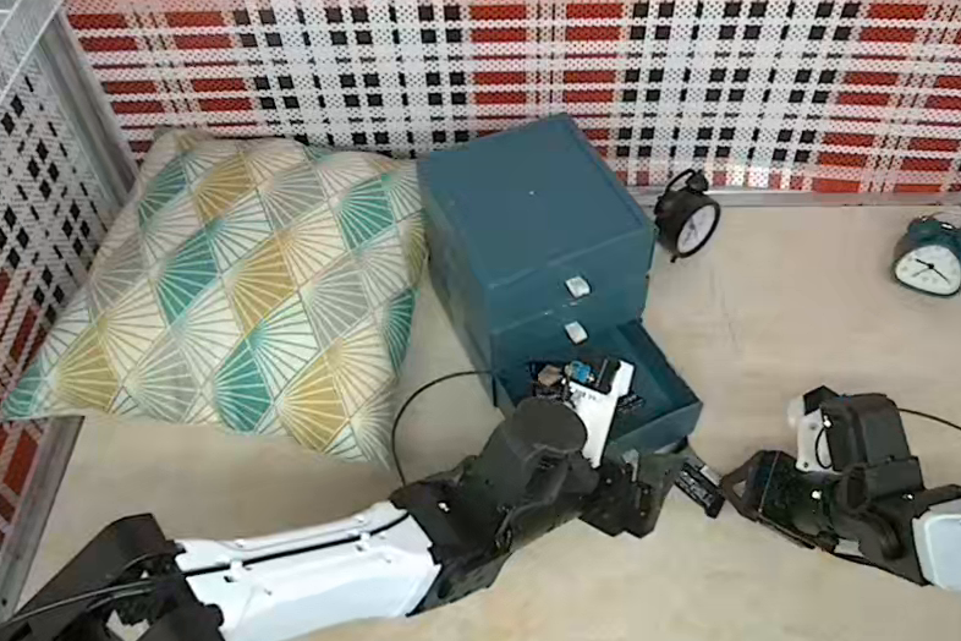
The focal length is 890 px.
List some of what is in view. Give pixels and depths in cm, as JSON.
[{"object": "teal drawer cabinet", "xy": [541, 256], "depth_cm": 87.4}, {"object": "teal bottom drawer", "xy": [658, 400], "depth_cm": 102.2}, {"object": "black alarm clock", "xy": [686, 217], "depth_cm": 112.1}, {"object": "teal alarm clock", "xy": [933, 256], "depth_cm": 110.4}, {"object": "patterned green yellow pillow", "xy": [253, 281], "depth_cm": 94.4}]
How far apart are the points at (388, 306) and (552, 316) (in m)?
0.185
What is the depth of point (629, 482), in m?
0.731
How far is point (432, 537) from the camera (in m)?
0.612
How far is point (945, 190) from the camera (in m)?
1.271
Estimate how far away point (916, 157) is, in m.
1.237
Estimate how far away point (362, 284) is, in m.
0.972
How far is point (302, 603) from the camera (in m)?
0.513
